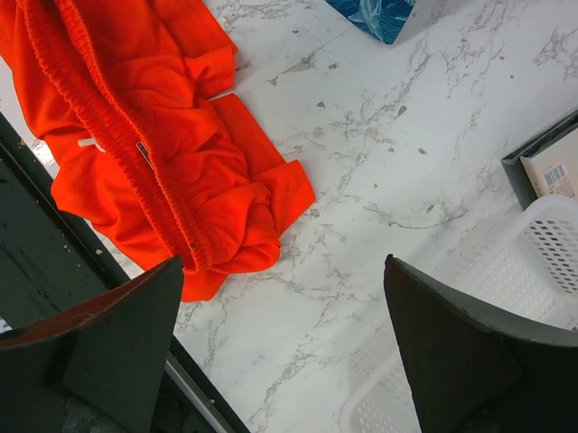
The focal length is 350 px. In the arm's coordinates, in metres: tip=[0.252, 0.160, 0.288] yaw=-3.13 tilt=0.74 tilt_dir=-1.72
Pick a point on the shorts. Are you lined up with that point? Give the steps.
Shorts: pixel (200, 185)
Spot straight below the gripper: (253, 207)
Error right in the image ~ -0.055 m
Error up in the image ~ 0.024 m
Image right, in the arm's axes = (cos(yaw), sin(yaw)) = (cos(-3.13), sin(-3.13)) = (-1.000, -0.012)
Image up, in the arm's axes = (-sin(yaw), cos(yaw)) = (0.012, -1.000)
Move = error right * image right + error up * image up = -0.055 * (-1.000, -0.012) + 0.024 * (0.012, -1.000) = (0.055, -0.023) m
Target = tip + move = (0.252, 0.160) + (0.055, -0.023) = (0.307, 0.137) m
Length of the move = sqrt(0.055**2 + (-0.023)**2) = 0.060 m
Lined up (within 0.02 m)? 0.060 >= 0.02, so no
